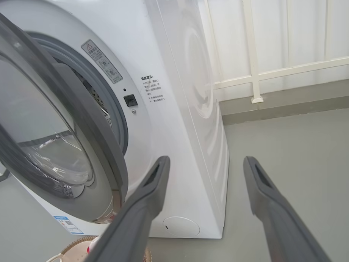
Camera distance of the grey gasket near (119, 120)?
It's roughly 41.8 centimetres from the lens.
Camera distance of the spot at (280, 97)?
It's roughly 110.6 centimetres from the lens.
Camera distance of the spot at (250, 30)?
It's roughly 96.8 centimetres from the lens.
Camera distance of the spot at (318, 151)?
It's roughly 71.1 centimetres from the lens.
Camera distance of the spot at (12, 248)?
It's roughly 84.0 centimetres from the lens.
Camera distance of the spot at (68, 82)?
It's roughly 25.0 centimetres from the lens.
